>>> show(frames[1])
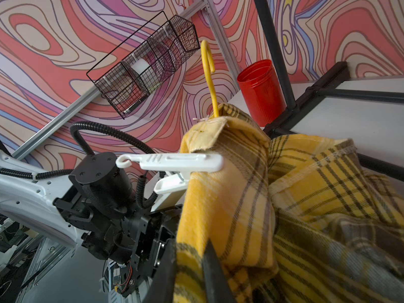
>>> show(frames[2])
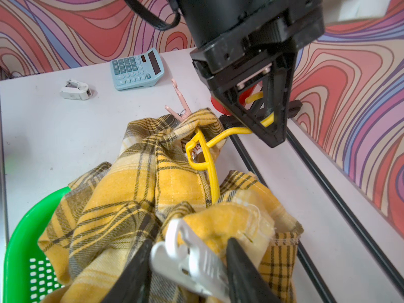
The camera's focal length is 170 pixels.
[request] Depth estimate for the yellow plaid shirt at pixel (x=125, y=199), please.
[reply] Around 15.0 centimetres.
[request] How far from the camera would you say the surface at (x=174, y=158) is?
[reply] It's about 18.2 centimetres away.
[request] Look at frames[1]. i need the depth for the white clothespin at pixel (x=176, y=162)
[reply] About 11.1 centimetres.
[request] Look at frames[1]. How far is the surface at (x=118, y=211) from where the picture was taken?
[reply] The depth is 25.5 centimetres.
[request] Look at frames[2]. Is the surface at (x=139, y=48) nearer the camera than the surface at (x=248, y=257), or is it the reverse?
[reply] The surface at (x=248, y=257) is nearer.
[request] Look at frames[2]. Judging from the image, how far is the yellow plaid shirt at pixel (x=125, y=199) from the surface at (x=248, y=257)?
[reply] Best guess: 11.6 centimetres.
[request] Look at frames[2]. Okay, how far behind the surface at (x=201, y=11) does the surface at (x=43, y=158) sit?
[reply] About 21.8 centimetres further away.
